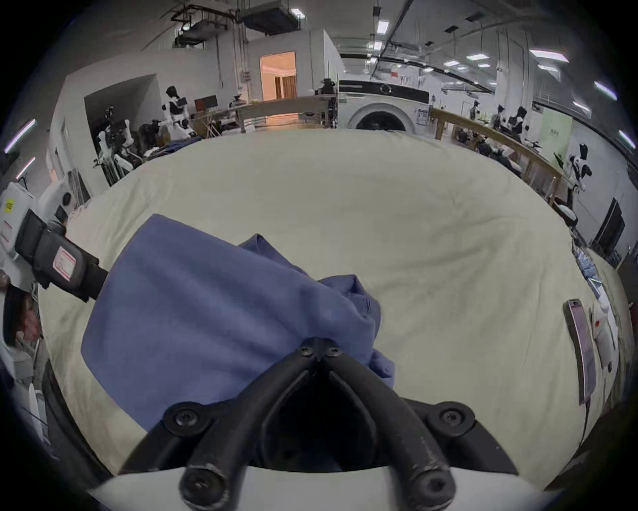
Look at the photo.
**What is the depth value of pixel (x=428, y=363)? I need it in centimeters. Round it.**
11

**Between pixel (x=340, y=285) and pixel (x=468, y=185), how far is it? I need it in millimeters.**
379

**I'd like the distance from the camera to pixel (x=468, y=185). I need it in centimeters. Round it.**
31

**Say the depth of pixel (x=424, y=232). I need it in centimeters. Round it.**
20

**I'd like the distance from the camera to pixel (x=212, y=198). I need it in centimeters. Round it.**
27

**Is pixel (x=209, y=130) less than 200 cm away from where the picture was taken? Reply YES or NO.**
NO

